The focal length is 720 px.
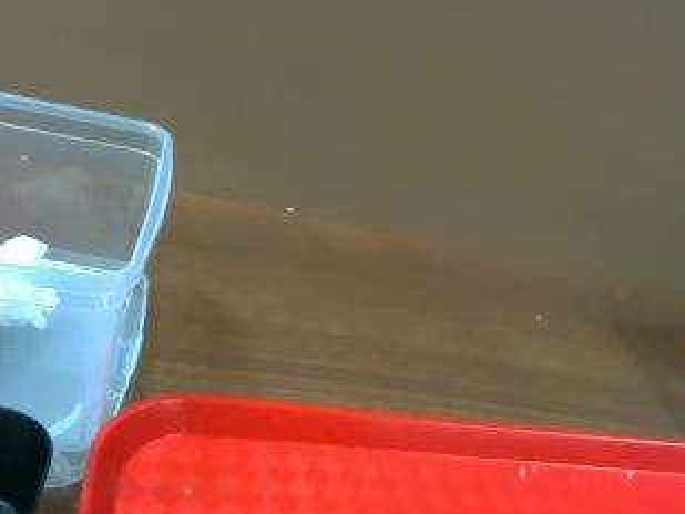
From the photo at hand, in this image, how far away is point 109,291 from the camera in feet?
0.862

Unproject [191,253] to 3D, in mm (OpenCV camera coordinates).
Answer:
(-105, -2, 508)

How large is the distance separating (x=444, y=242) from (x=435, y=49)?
0.540 feet

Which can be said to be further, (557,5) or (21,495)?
(557,5)

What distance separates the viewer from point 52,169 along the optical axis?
1.374ft

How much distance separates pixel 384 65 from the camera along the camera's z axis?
1.846 ft

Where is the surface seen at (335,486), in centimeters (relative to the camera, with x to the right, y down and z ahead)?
(-0.3, 11.0, 33.8)

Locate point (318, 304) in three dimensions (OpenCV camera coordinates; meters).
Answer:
(-0.016, 0.033, 0.489)

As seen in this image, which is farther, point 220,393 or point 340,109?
point 340,109

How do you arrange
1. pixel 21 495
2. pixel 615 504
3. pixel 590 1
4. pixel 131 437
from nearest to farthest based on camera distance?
pixel 21 495
pixel 131 437
pixel 615 504
pixel 590 1

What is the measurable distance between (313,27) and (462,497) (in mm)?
358

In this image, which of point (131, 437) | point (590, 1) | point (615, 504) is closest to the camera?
point (131, 437)

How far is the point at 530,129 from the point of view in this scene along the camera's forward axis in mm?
592

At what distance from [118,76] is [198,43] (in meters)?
0.066

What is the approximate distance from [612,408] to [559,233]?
0.695 ft

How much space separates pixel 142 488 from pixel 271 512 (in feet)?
0.187

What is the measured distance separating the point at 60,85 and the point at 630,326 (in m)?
0.485

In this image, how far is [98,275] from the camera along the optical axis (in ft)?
0.847

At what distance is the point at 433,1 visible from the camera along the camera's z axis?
0.542 meters

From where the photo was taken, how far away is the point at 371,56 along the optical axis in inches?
21.99

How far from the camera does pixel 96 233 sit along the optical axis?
44.1cm

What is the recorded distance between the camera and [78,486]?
30.2 cm

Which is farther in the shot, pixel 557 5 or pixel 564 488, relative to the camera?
pixel 557 5
